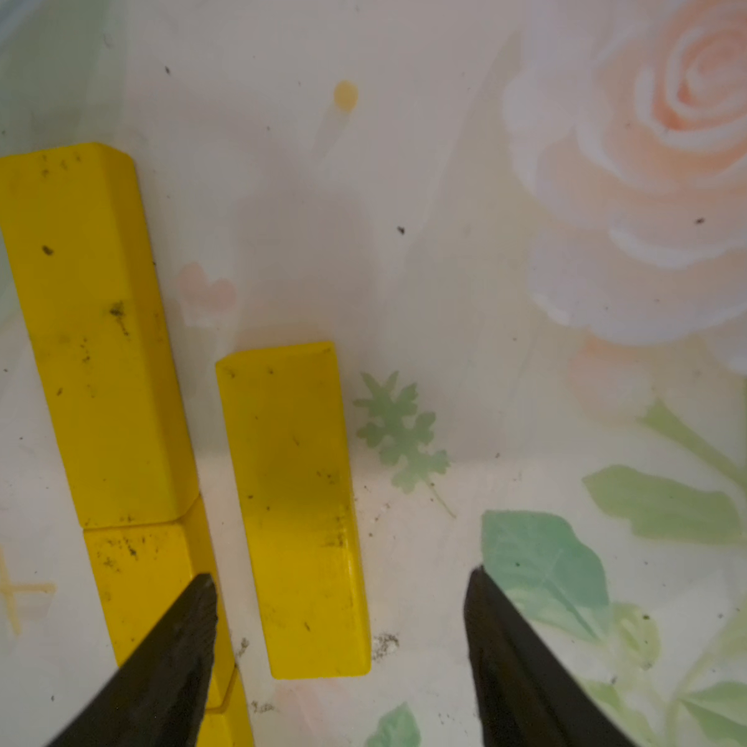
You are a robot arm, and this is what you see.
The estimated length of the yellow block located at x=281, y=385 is 9.1 centimetres.
